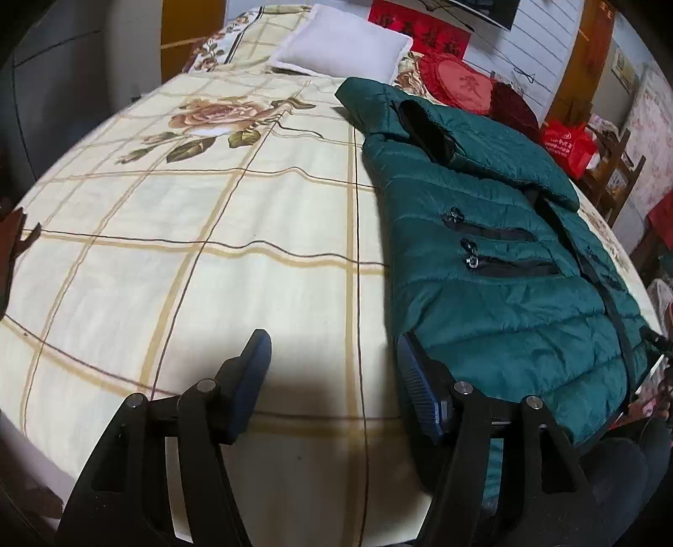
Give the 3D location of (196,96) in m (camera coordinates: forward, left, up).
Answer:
(0.355, 0.259, 0.339)

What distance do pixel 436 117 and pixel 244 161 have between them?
0.21 m

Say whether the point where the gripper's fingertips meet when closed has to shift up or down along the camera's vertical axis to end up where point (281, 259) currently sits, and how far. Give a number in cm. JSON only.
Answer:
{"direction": "up", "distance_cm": 4.4}

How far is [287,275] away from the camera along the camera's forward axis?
15.1cm

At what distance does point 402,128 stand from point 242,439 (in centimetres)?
31.2

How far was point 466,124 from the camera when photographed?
0.26 m

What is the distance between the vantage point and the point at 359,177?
235 mm

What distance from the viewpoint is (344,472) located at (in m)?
0.09

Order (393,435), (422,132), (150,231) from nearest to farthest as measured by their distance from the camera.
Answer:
(393,435), (150,231), (422,132)

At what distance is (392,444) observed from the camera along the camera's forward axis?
0.10 meters

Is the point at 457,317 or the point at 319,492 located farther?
the point at 457,317

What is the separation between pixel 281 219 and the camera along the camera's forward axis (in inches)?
7.06

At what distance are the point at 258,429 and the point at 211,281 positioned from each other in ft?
0.28

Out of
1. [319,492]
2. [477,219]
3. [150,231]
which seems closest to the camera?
[319,492]

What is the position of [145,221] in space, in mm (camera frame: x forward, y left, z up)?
(159, 144, 42)

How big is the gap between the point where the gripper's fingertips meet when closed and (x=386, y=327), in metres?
0.03

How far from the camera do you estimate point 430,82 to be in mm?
838

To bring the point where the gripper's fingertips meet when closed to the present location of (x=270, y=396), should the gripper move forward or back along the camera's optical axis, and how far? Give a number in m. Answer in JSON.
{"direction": "back", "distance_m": 0.022}

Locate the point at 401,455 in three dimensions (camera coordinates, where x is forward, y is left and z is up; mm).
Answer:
(99, -33, -85)

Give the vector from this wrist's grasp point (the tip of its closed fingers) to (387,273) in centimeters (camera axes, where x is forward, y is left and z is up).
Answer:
(3.5, -3.6, 3.6)

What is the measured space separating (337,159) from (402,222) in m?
0.13

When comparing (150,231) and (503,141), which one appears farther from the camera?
(503,141)

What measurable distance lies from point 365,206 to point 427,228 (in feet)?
0.20

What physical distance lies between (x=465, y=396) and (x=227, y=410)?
75 millimetres

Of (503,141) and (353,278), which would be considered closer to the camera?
(353,278)

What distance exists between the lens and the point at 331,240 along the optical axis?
175 mm

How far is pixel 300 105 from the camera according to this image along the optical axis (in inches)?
14.20
